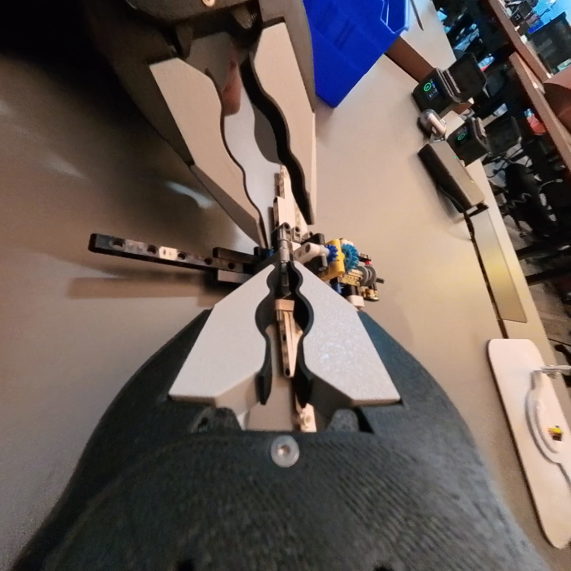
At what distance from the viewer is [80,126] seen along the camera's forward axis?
161 mm

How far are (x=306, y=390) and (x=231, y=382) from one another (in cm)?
2.3

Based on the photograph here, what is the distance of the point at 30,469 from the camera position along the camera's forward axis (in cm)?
10.6

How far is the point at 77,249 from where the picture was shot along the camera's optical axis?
14.0 centimetres

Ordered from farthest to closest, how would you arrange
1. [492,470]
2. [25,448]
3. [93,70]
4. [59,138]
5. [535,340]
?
1. [535,340]
2. [492,470]
3. [93,70]
4. [59,138]
5. [25,448]

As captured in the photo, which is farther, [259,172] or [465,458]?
[259,172]

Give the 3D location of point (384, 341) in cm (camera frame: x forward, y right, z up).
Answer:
(8.2, 3.4, -1.9)

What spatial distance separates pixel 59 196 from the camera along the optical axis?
0.14m

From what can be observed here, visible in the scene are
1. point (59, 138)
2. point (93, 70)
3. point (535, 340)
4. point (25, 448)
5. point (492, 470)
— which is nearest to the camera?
point (25, 448)

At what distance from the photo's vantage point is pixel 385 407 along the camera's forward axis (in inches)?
2.45

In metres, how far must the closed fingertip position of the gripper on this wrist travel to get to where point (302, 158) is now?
0.06

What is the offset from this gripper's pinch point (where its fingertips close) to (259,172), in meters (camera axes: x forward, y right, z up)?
(0.074, -0.025, 0.093)

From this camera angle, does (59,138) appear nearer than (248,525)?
No

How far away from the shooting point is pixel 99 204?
0.500 ft

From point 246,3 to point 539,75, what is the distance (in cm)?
259.8

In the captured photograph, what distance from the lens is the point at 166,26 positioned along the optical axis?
0.344 feet

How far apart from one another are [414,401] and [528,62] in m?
2.58

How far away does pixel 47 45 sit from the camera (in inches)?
6.55

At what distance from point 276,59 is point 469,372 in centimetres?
35.8

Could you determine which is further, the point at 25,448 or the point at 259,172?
the point at 259,172

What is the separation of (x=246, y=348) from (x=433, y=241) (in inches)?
14.34

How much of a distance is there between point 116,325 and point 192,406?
0.347ft

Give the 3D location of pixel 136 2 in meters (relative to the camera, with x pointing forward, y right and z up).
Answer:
(0.094, -0.058, 0.111)

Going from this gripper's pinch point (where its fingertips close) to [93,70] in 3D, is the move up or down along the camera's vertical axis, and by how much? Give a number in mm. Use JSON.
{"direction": "up", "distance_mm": 146}

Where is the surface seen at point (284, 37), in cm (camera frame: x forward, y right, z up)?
(12.0, -0.1, 12.5)

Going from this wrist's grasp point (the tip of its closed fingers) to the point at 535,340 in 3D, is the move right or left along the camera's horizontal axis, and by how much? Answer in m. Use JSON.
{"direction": "right", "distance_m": 0.432}

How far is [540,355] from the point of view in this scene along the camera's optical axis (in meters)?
0.40
